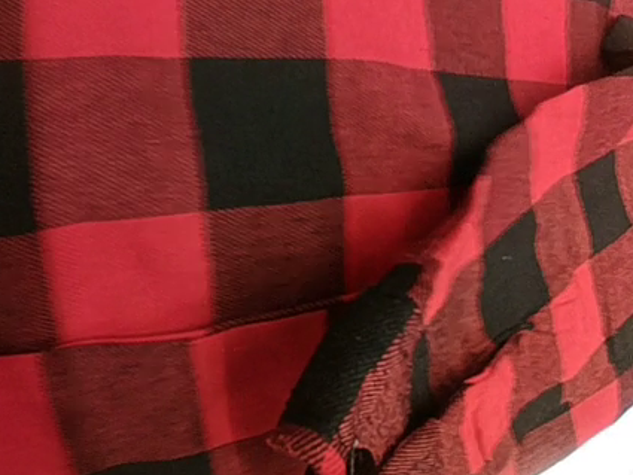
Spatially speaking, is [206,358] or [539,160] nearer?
[206,358]

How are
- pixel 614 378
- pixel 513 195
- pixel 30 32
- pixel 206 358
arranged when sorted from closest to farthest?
pixel 30 32 → pixel 206 358 → pixel 513 195 → pixel 614 378

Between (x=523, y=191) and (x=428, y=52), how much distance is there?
5.7 cm

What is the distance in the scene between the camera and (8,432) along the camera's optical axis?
9.9 centimetres

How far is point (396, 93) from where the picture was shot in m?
0.14

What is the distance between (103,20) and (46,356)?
7.9 cm

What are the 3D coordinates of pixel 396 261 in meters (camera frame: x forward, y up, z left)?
(0.147, -0.007, -0.024)

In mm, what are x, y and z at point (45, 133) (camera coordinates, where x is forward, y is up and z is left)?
(97, 22, 59)

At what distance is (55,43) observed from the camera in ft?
0.32

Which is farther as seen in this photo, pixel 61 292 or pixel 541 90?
pixel 541 90

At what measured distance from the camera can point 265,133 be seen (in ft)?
0.41

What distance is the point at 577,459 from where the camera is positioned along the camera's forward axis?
0.24 m

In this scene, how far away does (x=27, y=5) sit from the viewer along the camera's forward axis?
92 mm

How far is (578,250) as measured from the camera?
0.18 metres

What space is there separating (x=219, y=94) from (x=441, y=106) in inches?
2.80

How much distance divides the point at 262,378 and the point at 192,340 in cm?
2.2

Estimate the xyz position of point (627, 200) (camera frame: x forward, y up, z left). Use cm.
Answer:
(19.5, 1.5, -13.9)

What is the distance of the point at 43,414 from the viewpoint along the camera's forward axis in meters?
0.10

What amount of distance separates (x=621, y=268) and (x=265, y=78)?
0.575 ft

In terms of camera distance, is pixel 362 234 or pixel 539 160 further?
pixel 539 160

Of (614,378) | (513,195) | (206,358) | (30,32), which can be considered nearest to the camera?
(30,32)

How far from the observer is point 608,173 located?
0.613 ft

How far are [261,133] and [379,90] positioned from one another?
0.126 feet
